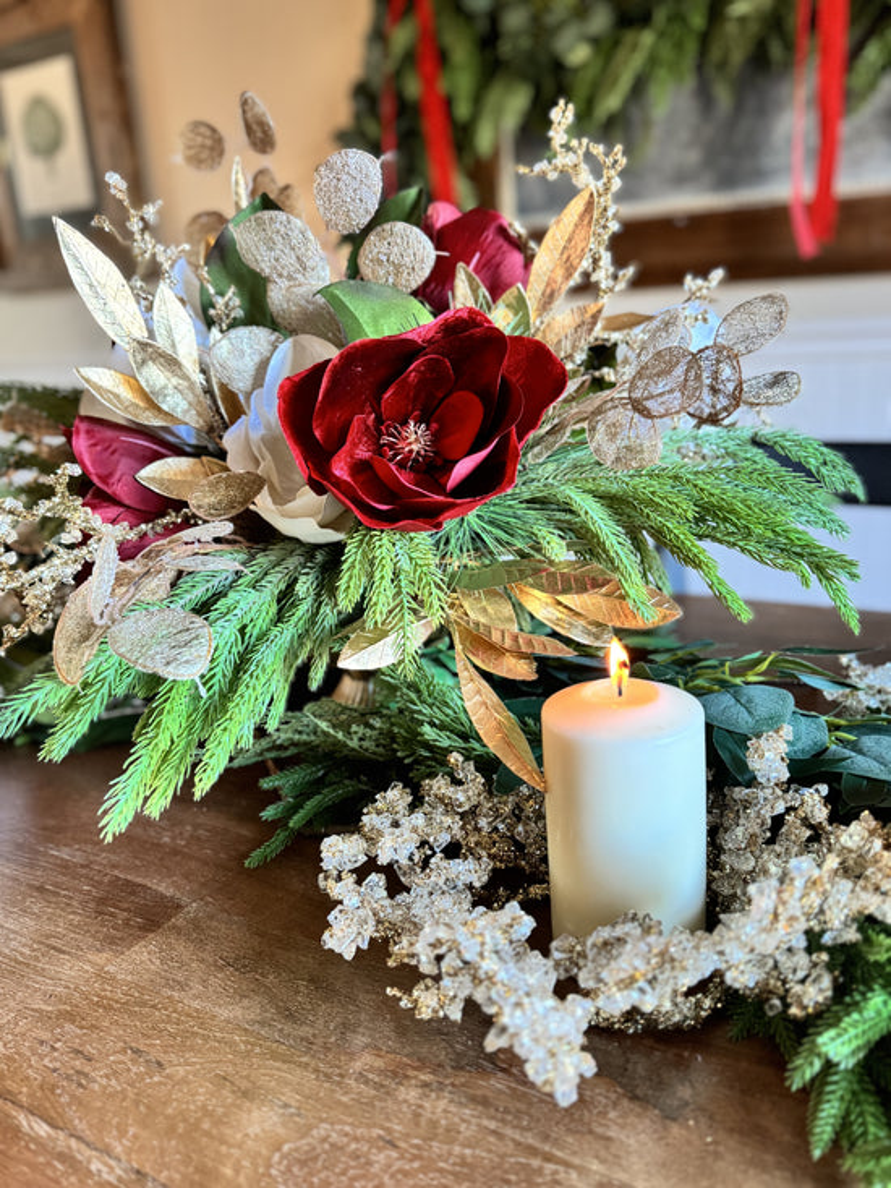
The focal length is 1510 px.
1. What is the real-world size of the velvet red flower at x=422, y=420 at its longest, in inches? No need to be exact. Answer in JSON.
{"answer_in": 6}
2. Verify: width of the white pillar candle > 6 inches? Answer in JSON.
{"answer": false}
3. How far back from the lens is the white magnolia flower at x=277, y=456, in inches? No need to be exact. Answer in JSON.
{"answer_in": 32}
